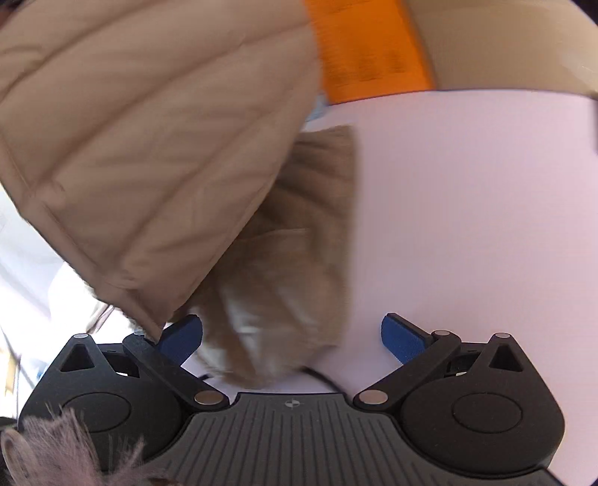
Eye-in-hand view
> Which is the more faraway one, the surface at x=389, y=64 or the surface at x=451, y=74?
A: the surface at x=451, y=74
B: the surface at x=389, y=64
B
> The surface at x=359, y=192 — depth?
A: 20 inches
B: 10 inches
B
> how far past the surface at x=177, y=474 is the surface at x=499, y=77, depth-wise
A: 8 inches
B: 60 inches
C: 16 inches
D: 31 inches
A
> nearer the camera? the surface at x=443, y=258 or the surface at x=457, y=362
A: the surface at x=457, y=362
B: the surface at x=443, y=258
A
> The surface at x=451, y=74 from the surface at x=443, y=258, distance?
A: 3 inches
B: 12 inches
C: 6 inches
B
> What's the 3D distance the surface at x=177, y=474 to the surface at x=499, y=77?
A: 75 inches
B: 17 inches
C: 8 inches
D: 36 inches
B
> Please give distance of the surface at x=359, y=192 from the surface at x=457, y=362.
A: 8 inches
B: 12 inches
A
